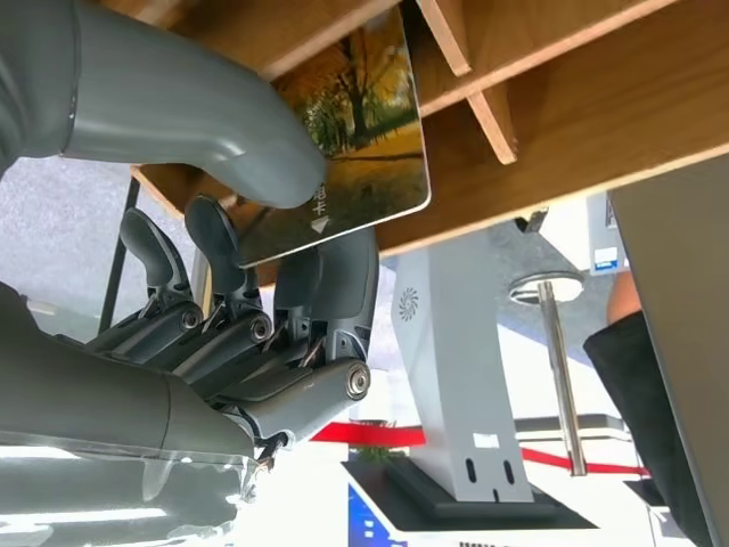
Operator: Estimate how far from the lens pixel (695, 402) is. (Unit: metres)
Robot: 0.163 m
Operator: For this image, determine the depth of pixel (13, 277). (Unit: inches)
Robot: 94.4 in
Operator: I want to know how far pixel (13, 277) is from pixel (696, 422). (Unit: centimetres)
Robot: 296.4 cm
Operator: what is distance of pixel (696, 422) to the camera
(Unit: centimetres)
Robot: 16.0 cm
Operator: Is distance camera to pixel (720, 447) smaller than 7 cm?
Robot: nope
